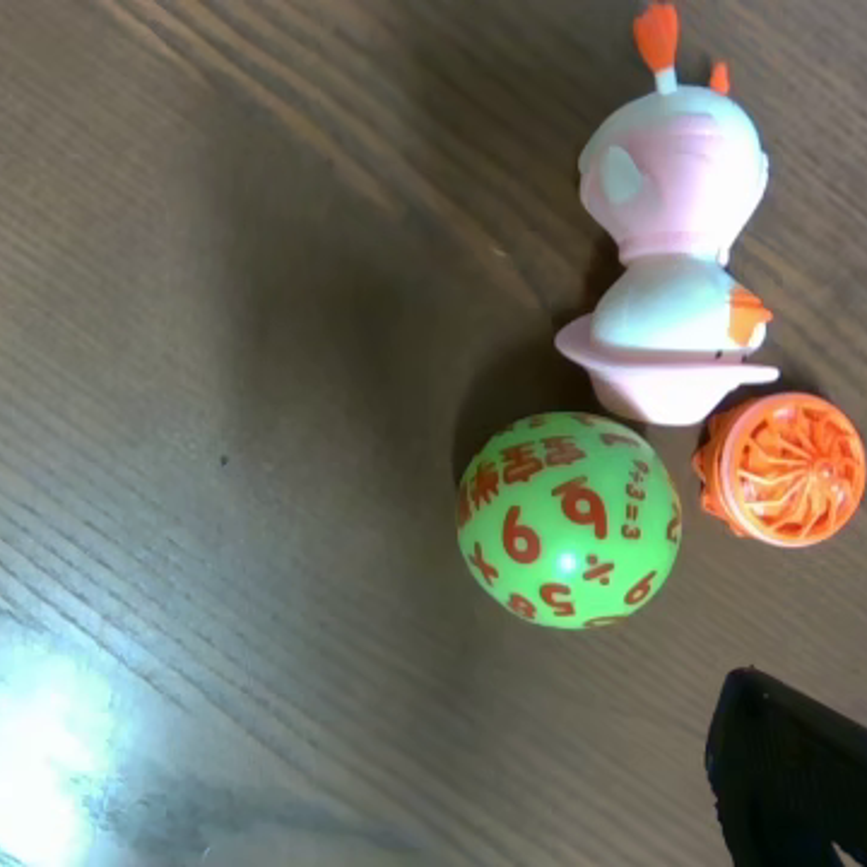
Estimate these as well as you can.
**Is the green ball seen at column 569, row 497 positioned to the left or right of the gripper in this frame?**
right

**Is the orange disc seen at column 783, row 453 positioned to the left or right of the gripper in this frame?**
right

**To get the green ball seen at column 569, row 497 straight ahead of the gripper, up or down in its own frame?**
down

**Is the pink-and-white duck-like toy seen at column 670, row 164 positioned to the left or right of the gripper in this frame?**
right

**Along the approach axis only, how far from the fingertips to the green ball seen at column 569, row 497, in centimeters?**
~11.2 centimeters

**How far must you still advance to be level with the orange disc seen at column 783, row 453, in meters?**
~0.161 meters

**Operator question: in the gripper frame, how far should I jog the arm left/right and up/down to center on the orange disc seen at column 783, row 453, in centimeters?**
right 15.4 centimeters / down 4.8 centimeters

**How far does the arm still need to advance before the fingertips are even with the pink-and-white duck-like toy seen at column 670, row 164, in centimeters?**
~17.6 centimeters

